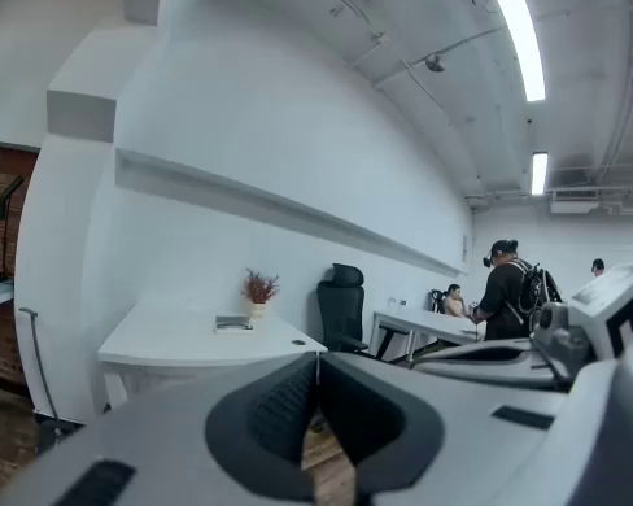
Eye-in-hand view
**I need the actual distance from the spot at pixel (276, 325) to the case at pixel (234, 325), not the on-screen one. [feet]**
0.9 feet.

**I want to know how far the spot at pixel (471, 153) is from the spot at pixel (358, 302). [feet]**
9.7 feet.

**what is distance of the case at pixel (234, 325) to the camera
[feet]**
2.6 feet.

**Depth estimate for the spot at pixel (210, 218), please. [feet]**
3.3 feet.

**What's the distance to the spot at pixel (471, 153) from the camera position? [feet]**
7.8 feet.

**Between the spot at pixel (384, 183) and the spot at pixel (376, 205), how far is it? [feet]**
0.9 feet.

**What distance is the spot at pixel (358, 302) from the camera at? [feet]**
5.1 feet.

